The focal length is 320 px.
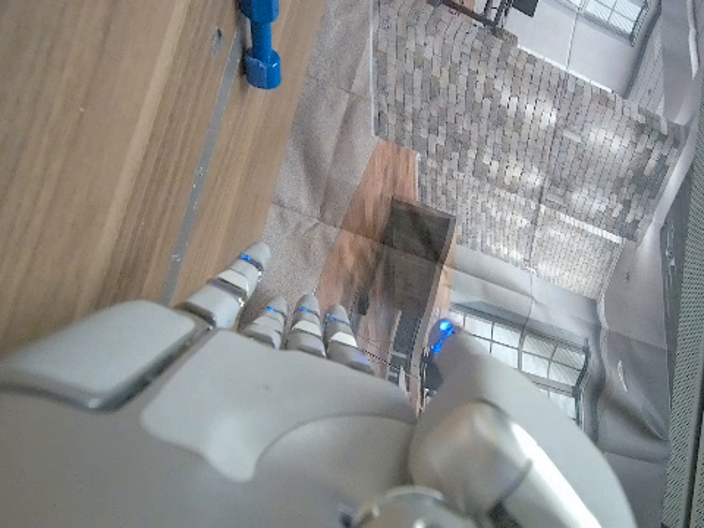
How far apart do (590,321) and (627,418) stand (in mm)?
180

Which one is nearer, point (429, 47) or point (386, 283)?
point (386, 283)

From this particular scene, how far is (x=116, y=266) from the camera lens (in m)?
0.195

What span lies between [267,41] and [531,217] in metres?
0.532

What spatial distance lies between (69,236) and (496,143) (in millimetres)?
639

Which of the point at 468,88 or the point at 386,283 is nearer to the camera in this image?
the point at 386,283

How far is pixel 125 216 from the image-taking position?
0.629ft

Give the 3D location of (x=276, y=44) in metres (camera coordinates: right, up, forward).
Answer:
(-0.079, 0.216, 0.359)

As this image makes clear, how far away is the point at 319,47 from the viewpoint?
57.4cm

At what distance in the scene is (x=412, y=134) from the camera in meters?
0.585

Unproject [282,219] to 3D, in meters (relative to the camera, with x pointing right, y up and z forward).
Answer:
(-0.112, 0.067, 0.542)

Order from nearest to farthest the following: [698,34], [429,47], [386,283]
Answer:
[386,283], [429,47], [698,34]

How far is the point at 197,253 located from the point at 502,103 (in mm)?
606

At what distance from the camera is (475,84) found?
0.619m

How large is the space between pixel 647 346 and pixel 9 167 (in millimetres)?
865

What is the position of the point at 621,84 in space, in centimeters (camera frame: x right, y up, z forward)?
(57.2, 35.1, 66.4)

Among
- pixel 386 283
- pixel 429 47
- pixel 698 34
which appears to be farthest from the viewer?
pixel 698 34

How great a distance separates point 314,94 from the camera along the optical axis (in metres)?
0.566

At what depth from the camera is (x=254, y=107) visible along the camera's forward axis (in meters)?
0.349

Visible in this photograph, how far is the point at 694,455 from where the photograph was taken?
1.064 meters

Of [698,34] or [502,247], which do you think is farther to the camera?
[698,34]

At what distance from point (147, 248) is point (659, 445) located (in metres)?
0.869

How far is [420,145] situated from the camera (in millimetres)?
584
